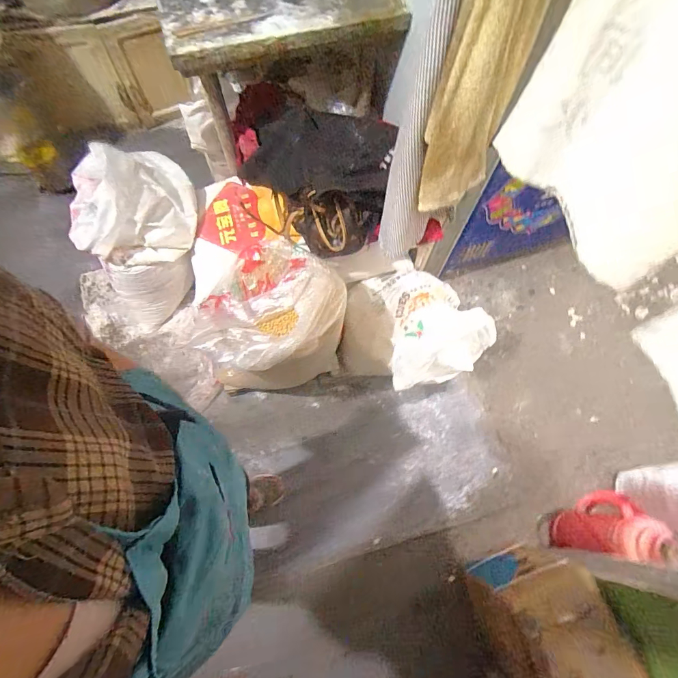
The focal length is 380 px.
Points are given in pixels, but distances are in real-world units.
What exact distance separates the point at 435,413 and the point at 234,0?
1.29 metres

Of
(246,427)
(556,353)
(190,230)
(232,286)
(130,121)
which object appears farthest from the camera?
(130,121)

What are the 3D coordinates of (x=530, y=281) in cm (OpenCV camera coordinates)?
(76.9, -22.9, 154.1)

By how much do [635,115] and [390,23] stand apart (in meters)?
0.67

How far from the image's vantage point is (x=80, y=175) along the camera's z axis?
1.13 metres

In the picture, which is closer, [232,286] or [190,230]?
[232,286]

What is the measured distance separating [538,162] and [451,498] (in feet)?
3.21

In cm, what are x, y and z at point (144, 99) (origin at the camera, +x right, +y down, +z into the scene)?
(-82.9, -102.2, 163.8)

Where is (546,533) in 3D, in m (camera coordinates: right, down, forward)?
(0.631, 0.592, 1.168)

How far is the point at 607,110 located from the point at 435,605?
1.23 meters

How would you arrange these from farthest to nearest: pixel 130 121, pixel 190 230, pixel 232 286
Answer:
pixel 130 121 > pixel 190 230 > pixel 232 286

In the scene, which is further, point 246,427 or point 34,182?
point 34,182

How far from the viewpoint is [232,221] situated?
3.991 feet

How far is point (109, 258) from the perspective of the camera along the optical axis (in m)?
1.12

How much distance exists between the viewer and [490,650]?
1006 millimetres

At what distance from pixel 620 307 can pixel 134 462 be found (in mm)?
1742

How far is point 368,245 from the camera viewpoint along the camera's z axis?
113.2cm

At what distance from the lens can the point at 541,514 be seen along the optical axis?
1210 millimetres

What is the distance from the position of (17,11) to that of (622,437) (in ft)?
8.18

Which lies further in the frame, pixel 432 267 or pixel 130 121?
pixel 130 121

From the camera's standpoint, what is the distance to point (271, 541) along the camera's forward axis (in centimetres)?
116.4

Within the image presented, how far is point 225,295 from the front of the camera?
1022 millimetres

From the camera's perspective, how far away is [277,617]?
44.70 inches
